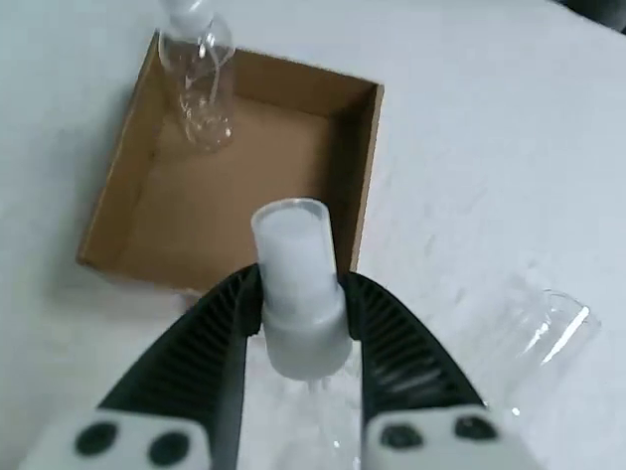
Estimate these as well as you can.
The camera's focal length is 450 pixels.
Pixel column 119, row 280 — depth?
28.5 centimeters.
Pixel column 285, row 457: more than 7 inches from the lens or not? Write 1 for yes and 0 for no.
1
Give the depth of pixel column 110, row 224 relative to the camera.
28.4 centimeters.
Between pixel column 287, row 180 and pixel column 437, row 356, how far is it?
25.4 centimeters.
